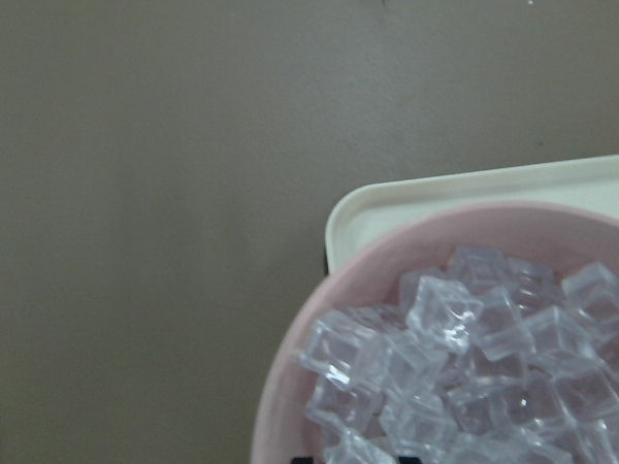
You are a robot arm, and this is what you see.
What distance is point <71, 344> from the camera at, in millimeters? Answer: Depth: 287 mm.
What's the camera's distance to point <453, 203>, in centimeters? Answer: The depth is 30.1 cm.
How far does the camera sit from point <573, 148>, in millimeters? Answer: 311 mm from the camera.
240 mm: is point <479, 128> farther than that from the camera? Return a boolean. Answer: true
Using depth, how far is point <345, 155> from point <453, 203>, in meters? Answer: approx 0.078 m
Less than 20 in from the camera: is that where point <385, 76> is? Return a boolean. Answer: true
